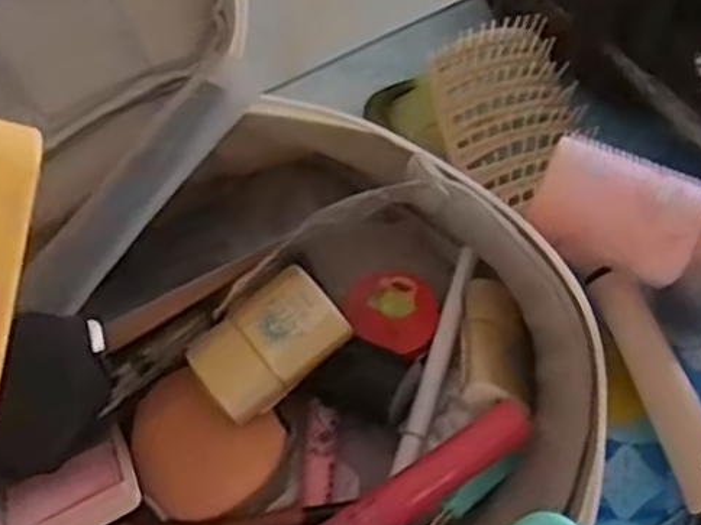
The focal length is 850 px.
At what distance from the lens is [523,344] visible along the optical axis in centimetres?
34.8

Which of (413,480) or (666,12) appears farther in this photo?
(666,12)

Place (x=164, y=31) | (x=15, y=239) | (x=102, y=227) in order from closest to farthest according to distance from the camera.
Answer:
(x=15, y=239) < (x=102, y=227) < (x=164, y=31)

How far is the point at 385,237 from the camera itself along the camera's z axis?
1.339 ft

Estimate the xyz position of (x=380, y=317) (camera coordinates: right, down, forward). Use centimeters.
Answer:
(1.3, 2.3, 36.4)

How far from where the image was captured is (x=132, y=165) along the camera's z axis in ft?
1.146

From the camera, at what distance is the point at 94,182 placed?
0.346m

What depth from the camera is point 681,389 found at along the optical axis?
0.344 metres

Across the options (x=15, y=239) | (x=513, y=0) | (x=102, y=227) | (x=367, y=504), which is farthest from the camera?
(x=513, y=0)

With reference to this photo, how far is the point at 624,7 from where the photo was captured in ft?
1.424

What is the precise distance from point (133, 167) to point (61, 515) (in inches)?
5.40

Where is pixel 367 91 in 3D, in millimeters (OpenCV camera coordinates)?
(9, -90, 444)

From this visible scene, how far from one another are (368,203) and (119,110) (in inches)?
4.74

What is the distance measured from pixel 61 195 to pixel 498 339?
18.4cm

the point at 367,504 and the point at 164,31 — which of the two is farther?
the point at 164,31

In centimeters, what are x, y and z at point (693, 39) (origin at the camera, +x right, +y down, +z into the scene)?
(18.6, -12.1, 44.3)

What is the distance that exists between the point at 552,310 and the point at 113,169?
183 mm

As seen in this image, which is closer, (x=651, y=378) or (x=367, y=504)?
(x=367, y=504)

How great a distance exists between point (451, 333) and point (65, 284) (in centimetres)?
15.3

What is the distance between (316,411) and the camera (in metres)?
0.347

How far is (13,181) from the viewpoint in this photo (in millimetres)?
218

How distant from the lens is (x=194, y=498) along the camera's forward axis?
12.65 inches

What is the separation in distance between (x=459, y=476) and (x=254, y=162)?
169 millimetres
